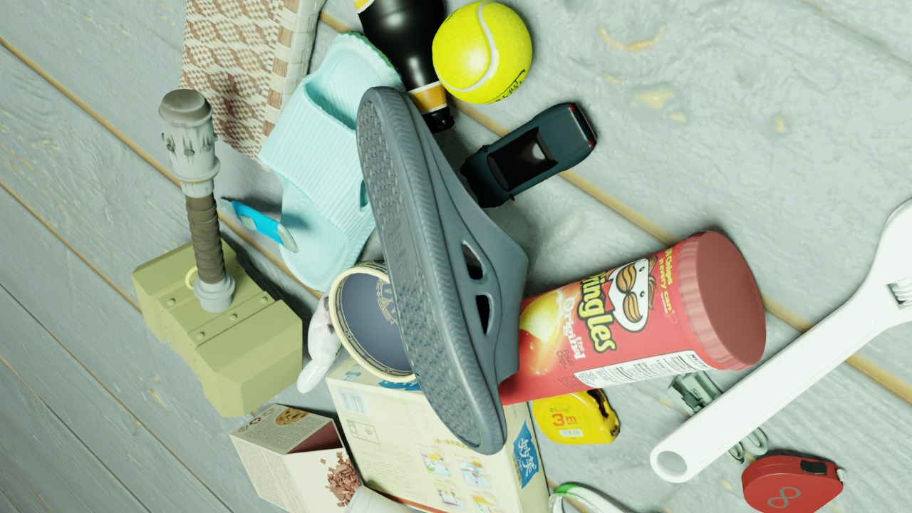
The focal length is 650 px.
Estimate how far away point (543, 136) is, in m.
0.450
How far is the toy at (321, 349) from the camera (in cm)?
66.5
